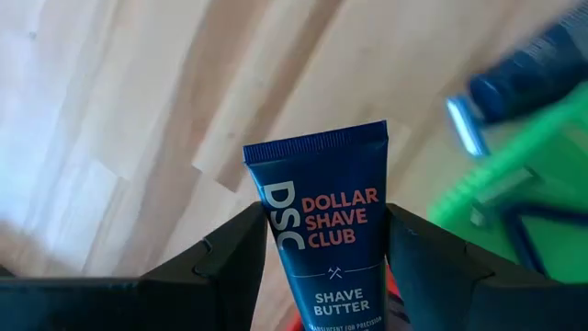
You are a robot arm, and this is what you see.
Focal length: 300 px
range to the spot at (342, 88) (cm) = 21
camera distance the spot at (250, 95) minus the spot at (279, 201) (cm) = 13
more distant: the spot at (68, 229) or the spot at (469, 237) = spot at (68, 229)
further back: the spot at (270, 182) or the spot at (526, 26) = spot at (526, 26)
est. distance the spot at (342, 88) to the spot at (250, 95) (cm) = 7
